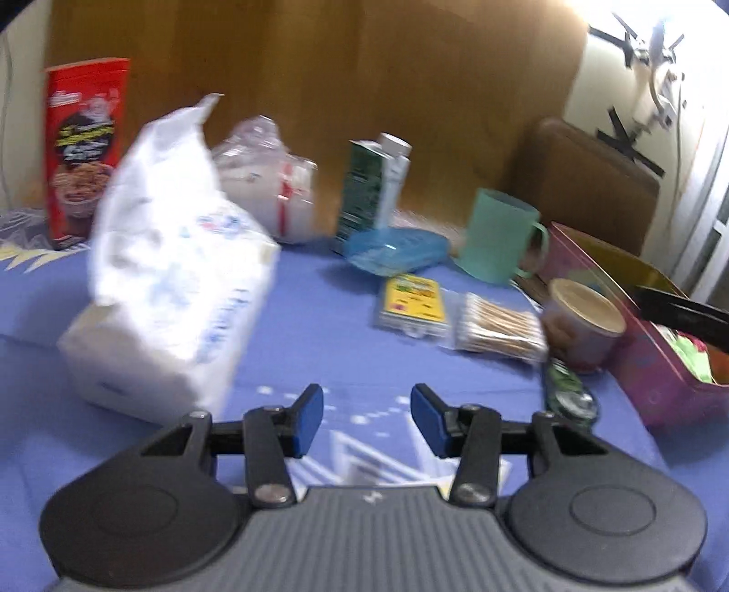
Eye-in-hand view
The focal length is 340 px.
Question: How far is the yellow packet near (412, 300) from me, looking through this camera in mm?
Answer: 279 millimeters

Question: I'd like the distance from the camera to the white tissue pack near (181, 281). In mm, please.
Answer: 141 millimeters

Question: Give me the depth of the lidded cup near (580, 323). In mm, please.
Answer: 245 millimeters

